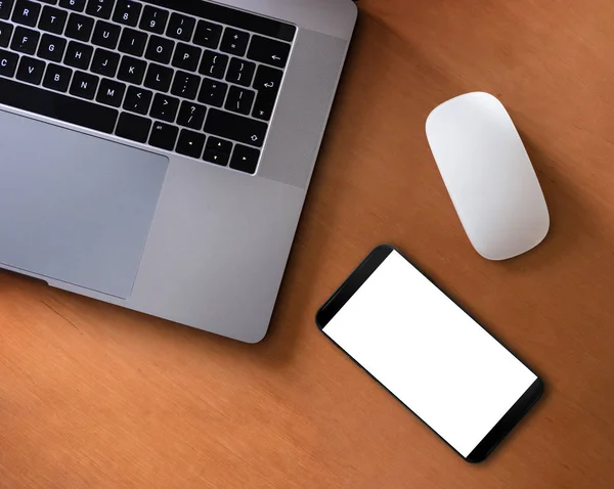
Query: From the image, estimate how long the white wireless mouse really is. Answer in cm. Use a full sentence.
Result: At its longest, the white wireless mouse measures roughly 11.2 centimetres.
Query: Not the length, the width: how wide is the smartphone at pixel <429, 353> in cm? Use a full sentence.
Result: The smartphone at pixel <429, 353> has a width of 7.6 centimetres.
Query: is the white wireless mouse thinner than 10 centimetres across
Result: Yes
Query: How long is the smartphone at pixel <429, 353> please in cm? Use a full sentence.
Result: The actual length of the smartphone at pixel <429, 353> is close to 15.2 centimetres.
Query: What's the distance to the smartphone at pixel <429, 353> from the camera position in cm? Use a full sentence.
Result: The smartphone at pixel <429, 353> is at a depth of 69.9 centimetres.
